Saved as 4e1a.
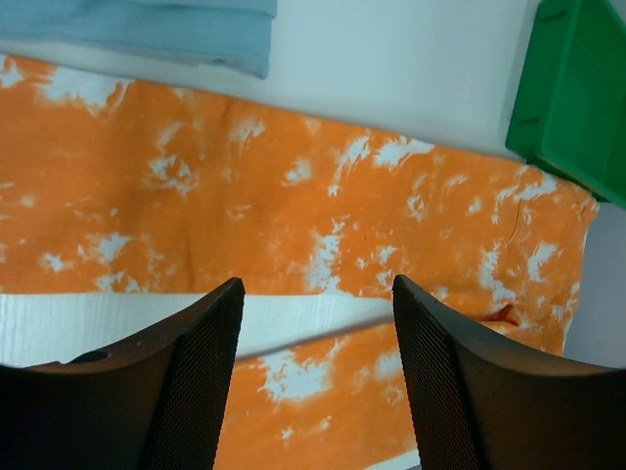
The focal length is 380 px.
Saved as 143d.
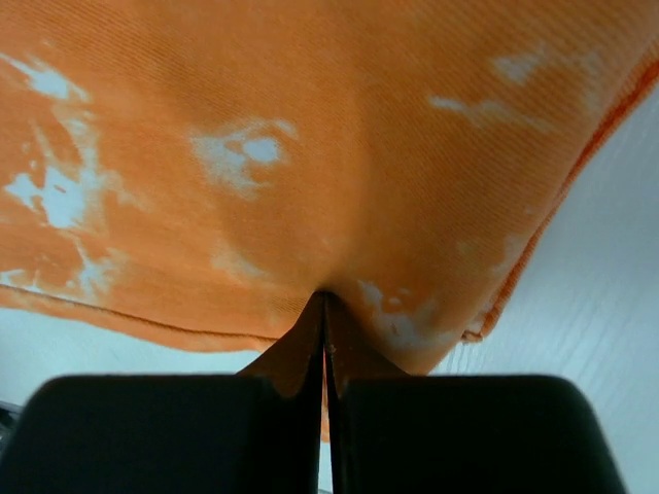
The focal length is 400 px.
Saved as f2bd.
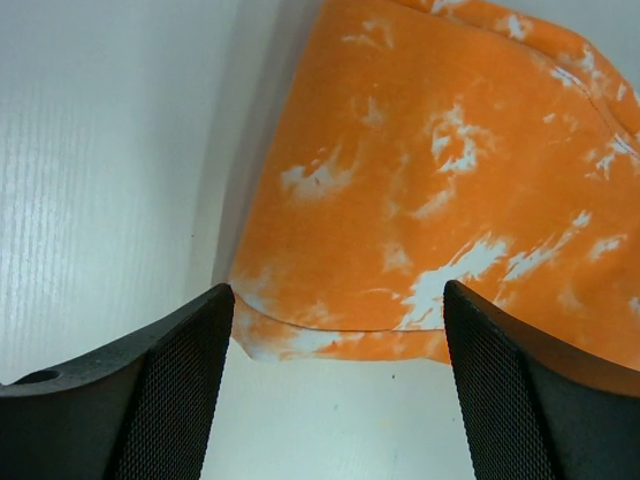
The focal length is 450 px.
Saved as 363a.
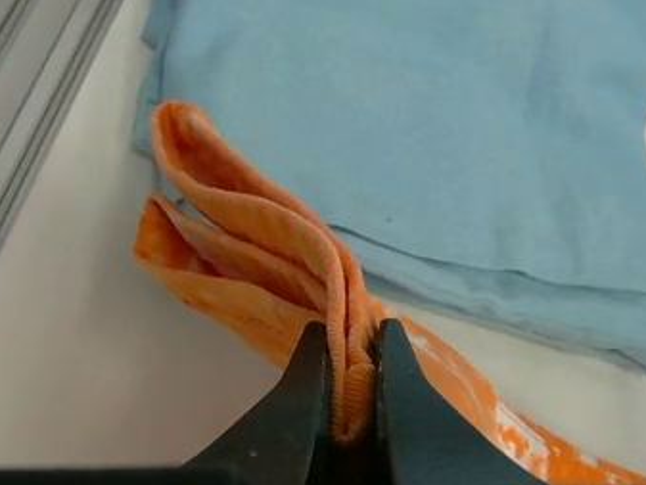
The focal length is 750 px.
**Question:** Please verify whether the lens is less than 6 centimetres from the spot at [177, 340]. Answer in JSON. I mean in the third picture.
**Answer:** {"result": false}

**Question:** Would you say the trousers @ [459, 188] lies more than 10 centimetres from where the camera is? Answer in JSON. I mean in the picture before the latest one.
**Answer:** {"result": true}

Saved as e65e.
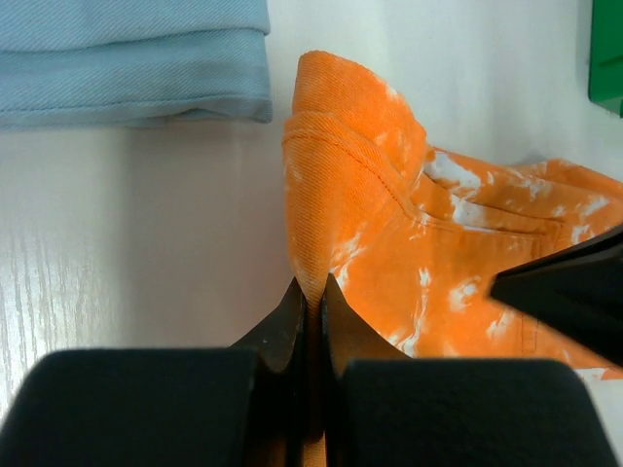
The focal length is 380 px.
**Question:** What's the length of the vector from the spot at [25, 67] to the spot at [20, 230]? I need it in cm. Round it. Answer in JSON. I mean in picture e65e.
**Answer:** {"result_cm": 7}

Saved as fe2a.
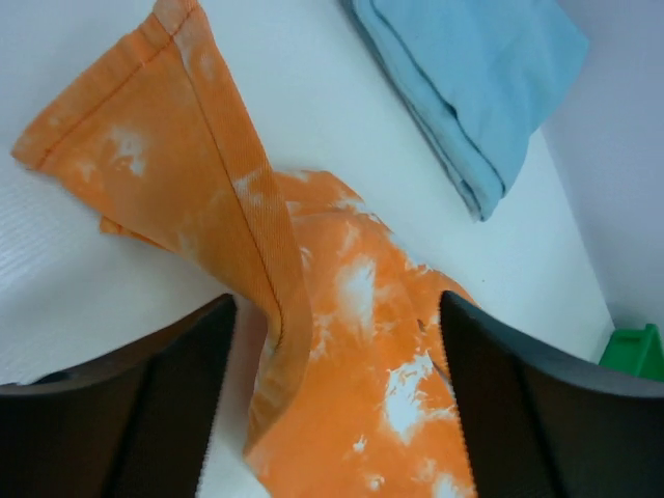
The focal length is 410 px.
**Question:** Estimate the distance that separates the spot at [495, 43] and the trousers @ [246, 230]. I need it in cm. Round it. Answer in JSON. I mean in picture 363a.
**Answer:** {"result_cm": 32}

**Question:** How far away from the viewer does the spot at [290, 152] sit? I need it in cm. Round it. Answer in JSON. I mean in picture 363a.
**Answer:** {"result_cm": 36}

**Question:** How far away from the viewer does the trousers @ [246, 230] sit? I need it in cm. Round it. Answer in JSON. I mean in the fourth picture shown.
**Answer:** {"result_cm": 17}

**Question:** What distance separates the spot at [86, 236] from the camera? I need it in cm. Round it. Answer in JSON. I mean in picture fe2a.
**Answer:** {"result_cm": 24}

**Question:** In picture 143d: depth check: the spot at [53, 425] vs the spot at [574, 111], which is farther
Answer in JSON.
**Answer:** {"result": "spot at [574, 111]"}

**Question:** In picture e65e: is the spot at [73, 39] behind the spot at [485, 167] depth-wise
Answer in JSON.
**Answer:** {"result": false}

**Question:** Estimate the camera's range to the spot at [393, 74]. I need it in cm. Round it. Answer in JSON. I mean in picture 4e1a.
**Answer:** {"result_cm": 42}

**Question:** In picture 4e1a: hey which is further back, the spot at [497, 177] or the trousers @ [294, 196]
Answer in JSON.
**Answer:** {"result": "spot at [497, 177]"}

